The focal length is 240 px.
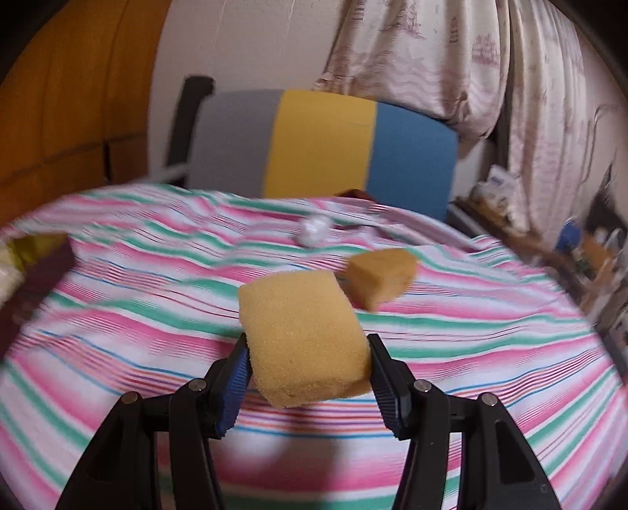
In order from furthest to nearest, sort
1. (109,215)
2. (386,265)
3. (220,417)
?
1. (109,215)
2. (386,265)
3. (220,417)

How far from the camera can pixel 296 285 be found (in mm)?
132

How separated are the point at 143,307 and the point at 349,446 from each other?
7.93 inches

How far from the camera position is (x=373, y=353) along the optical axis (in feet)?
0.333

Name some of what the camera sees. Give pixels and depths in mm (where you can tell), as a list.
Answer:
- curtain (451, 58)
- held sponge (301, 337): 108 mm

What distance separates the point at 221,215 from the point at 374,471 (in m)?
0.405

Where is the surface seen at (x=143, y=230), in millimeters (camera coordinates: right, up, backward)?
(-248, 66, -298)

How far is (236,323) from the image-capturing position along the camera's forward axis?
0.668 feet

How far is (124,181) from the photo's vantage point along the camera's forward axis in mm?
974

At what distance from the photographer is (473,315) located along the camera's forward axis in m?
0.267

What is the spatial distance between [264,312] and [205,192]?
40.6 centimetres

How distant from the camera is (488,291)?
0.321 metres

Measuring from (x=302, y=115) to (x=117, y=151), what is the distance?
3.215ft

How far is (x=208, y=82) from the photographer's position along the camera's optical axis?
83.5cm

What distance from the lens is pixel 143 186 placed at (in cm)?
44.0

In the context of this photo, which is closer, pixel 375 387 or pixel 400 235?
pixel 375 387

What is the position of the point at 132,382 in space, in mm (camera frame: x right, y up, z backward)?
(-133, -82, -132)

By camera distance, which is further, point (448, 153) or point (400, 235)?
point (448, 153)
